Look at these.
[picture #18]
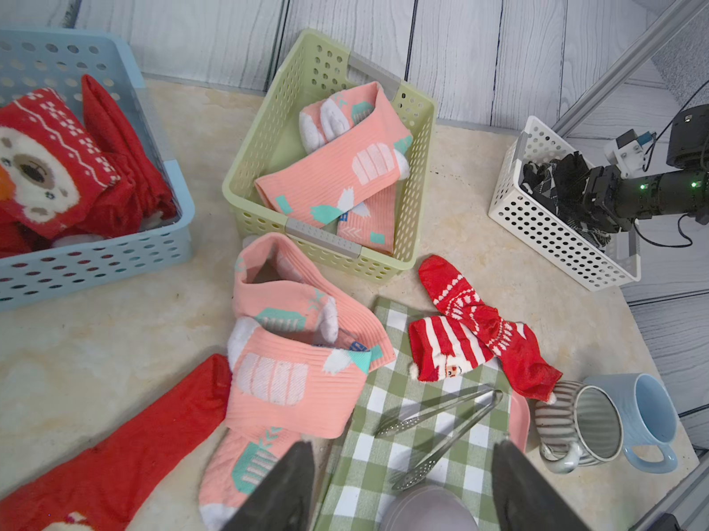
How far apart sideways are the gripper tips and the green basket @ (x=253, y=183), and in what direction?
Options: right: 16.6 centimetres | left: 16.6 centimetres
left: 16.6 centimetres
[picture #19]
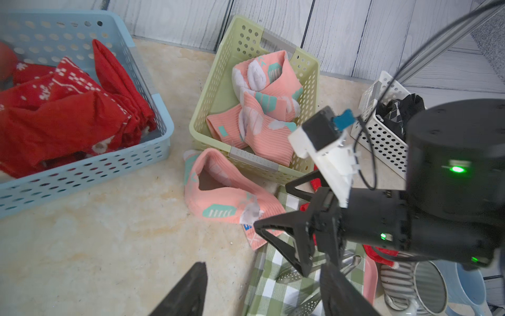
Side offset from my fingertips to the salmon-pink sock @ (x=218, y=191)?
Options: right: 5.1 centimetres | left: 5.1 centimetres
left: 5.1 centimetres
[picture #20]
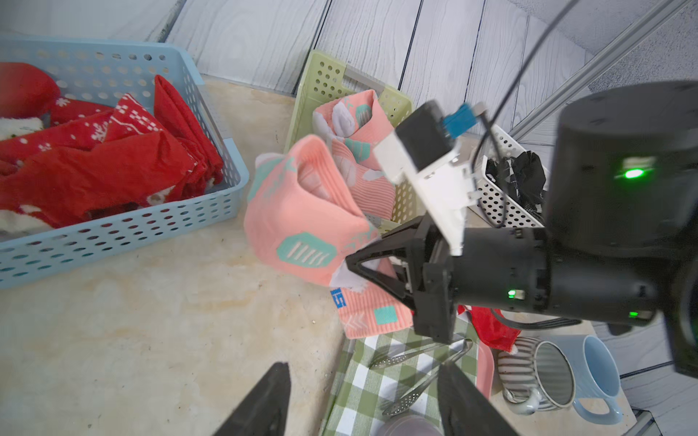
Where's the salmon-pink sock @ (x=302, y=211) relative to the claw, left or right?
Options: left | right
left
